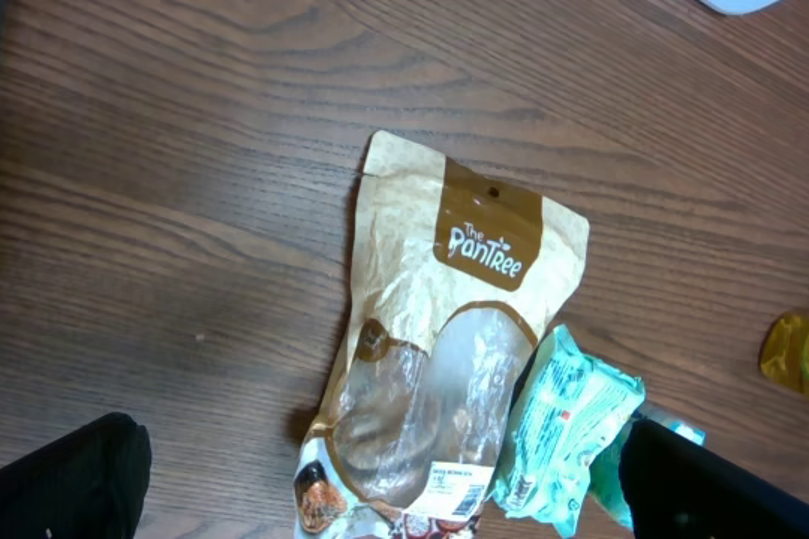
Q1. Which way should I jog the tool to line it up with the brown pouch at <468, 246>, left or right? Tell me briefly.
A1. Right, judging by the image.

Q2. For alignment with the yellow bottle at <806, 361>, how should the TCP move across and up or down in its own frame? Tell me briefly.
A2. Move the gripper 31.6 cm right and 14.4 cm down.

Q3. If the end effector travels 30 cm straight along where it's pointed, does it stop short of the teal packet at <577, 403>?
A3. No

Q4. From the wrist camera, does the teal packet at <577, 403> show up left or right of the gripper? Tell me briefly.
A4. Should be right.

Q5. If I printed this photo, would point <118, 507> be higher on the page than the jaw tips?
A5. No.

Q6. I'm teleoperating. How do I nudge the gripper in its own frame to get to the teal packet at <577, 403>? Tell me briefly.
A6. Go 12.2 cm right, 13.2 cm down and 16.0 cm forward.

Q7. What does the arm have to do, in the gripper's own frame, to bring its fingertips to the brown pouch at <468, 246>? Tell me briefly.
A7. It's 4.9 cm right, 3.2 cm down and 17.0 cm forward.

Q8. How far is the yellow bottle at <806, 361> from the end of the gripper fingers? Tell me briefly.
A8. Looks like 41.0 cm.

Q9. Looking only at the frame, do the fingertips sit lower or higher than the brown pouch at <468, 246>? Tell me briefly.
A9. The fingertips are lower in the frame.

